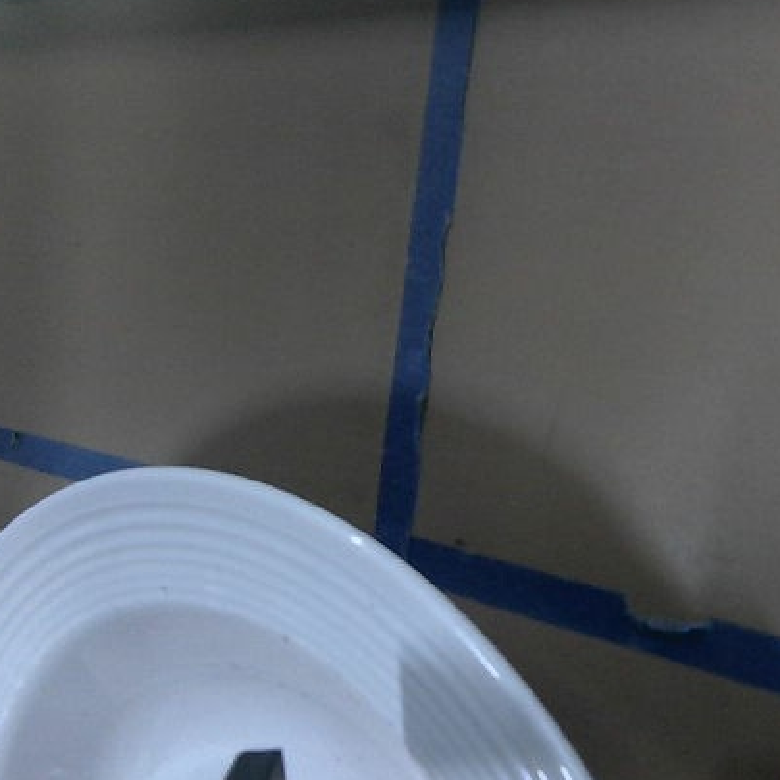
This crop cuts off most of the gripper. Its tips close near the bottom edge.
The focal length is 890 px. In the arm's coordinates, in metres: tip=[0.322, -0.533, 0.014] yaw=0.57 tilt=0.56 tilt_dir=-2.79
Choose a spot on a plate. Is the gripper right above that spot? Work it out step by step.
Plate: at (160, 623)
Going straight down, the gripper lands at: (538, 777)
Offset right in the picture ≈ -0.088 m
Offset up in the picture ≈ 0.023 m
Picture right, in the arm's axes = (cos(yaw), sin(yaw)) = (cos(0.57), sin(0.57)) = (0.842, 0.540)
Picture up, in the arm's axes = (-sin(yaw), cos(yaw)) = (-0.540, 0.842)
Move = offset right × picture right + offset up × picture up = -0.088 × (0.842, 0.540) + 0.023 × (-0.540, 0.842) = (-0.087, -0.028) m
Target = tip + move = (0.322, -0.533) + (-0.087, -0.028) = (0.235, -0.561) m
Distance to move = √((-0.087)² + (-0.028)²) = 0.091 m
Lined up (within 0.02 m)? 0.091 ≥ 0.02, so no
